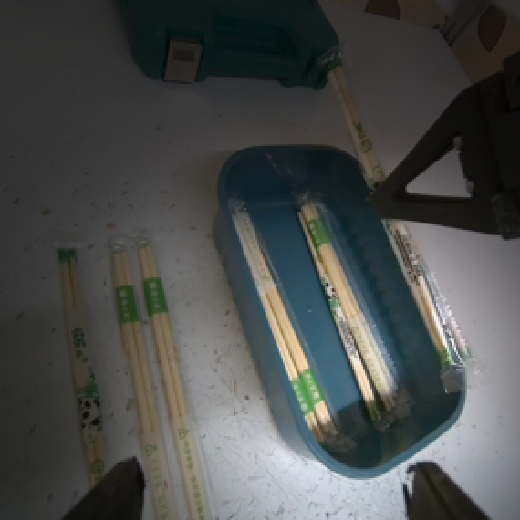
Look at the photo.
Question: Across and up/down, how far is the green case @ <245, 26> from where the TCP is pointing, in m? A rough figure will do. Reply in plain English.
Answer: Translate 0.04 m to the left and 0.15 m up.

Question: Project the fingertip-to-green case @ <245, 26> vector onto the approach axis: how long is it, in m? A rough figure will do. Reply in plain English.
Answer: 0.40 m or so.

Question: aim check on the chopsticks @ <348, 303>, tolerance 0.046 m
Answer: no

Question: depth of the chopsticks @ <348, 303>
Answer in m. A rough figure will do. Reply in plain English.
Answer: I'd estimate 0.33 m.

